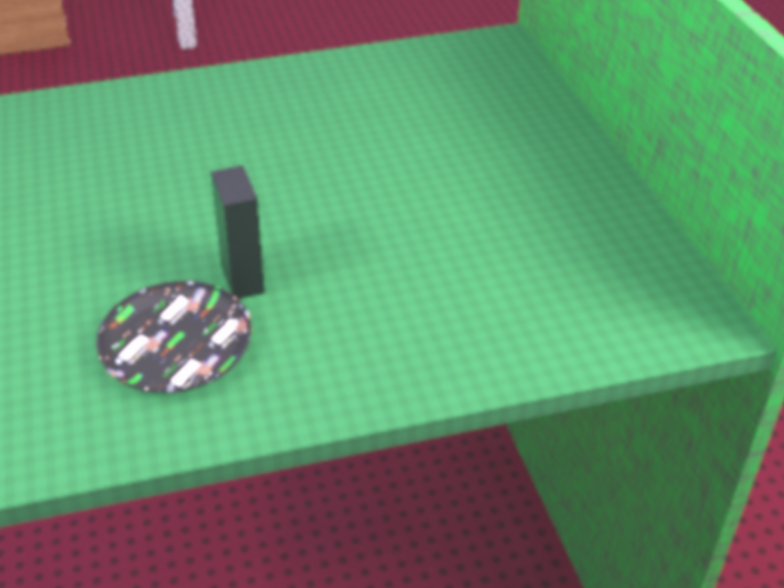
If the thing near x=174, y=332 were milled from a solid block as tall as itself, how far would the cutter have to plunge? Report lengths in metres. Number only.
0.014

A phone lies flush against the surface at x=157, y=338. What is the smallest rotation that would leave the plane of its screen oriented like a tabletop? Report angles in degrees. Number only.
0

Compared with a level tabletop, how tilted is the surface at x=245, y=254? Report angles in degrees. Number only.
90

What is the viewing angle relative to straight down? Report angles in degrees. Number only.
47

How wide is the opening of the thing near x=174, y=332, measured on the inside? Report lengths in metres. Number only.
0.160

